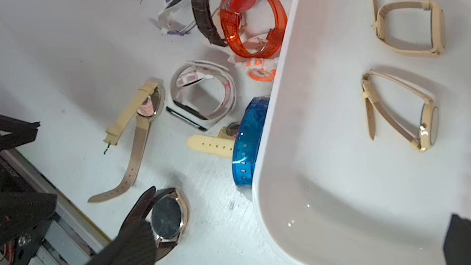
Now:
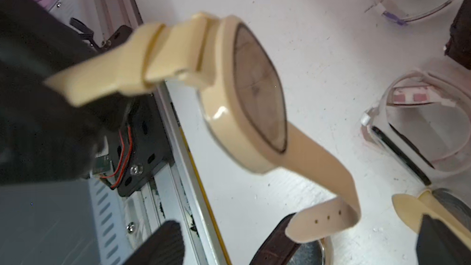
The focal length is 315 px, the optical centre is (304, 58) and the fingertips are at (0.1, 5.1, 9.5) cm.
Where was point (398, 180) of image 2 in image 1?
[189, 133]
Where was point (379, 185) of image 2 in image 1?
[180, 138]
